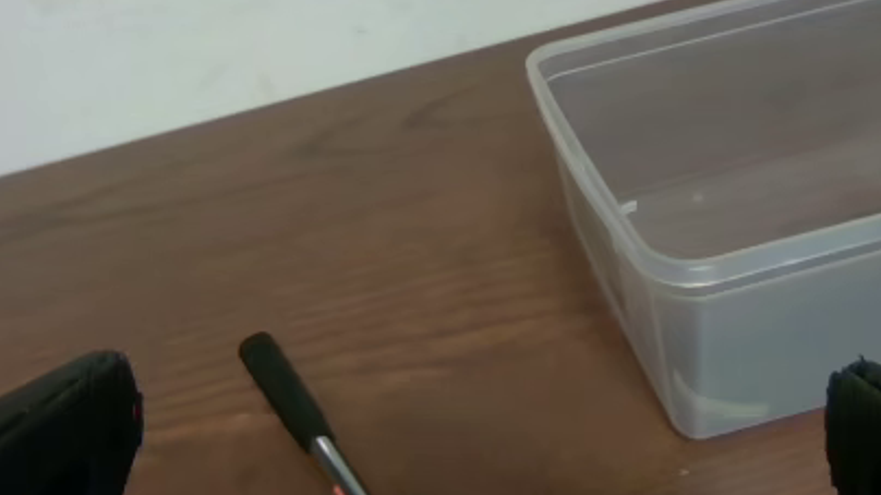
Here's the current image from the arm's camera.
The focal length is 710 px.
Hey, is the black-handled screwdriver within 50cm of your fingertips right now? yes
